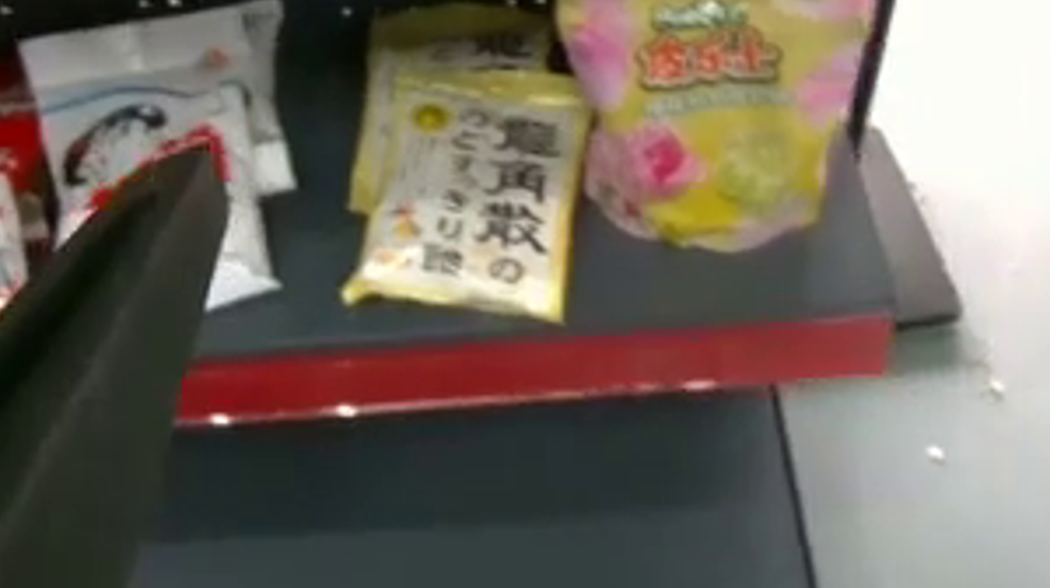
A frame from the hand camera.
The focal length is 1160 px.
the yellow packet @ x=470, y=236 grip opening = 12.0cm
